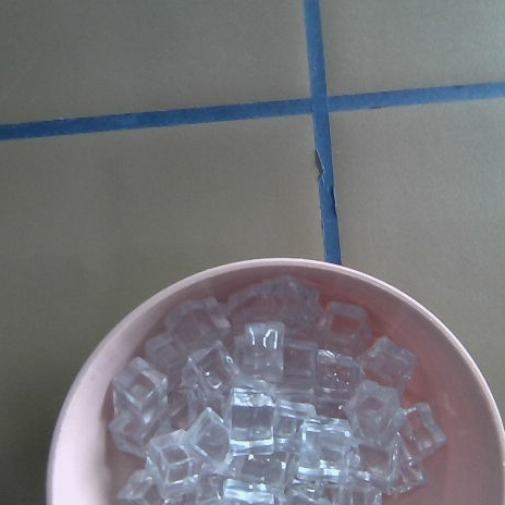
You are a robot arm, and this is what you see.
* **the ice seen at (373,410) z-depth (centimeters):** 26
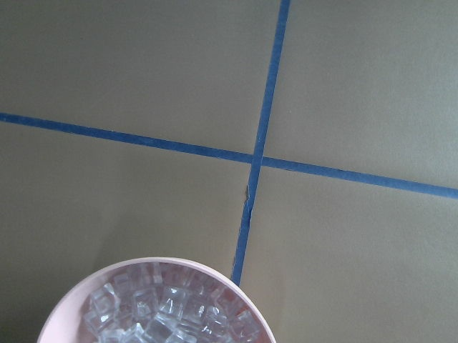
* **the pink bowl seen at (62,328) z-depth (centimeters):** 29
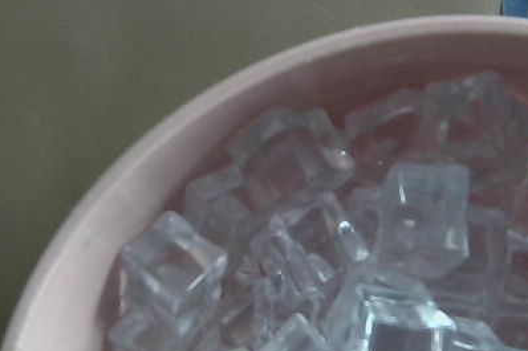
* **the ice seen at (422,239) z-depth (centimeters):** 16
